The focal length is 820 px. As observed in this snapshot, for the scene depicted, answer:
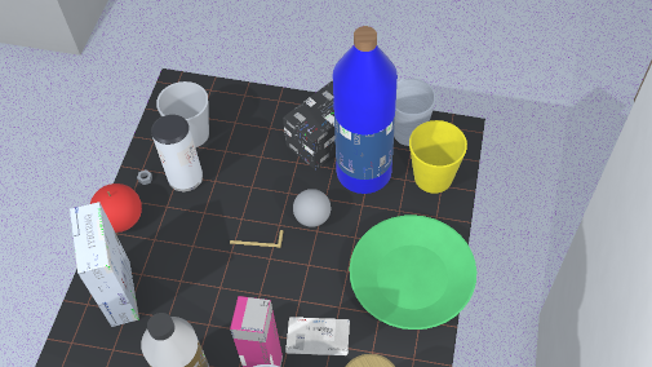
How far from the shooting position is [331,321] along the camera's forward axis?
1.169 m

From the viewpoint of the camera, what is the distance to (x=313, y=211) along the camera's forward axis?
1.212m

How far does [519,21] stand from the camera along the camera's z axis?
2475 mm

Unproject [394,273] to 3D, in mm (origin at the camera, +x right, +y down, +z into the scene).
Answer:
(101, 132, 1203)

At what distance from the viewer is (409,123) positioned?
126.8cm

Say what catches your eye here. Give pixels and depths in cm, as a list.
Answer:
- plate (413,272): 120.2 cm
- box (103,264): 104.5 cm
- cup (412,102): 132.3 cm

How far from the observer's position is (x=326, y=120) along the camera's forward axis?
1.268m

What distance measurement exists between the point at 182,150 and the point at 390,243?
332 millimetres

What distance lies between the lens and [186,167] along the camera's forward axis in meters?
1.243

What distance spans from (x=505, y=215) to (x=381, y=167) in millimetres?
953

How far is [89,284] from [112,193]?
0.621 ft

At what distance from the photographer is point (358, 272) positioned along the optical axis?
3.903 feet

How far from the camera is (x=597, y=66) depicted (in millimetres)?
2368

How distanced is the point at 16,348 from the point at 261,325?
3.910 ft

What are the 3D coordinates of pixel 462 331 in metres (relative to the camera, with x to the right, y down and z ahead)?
(0.326, 0.353, 1.932)
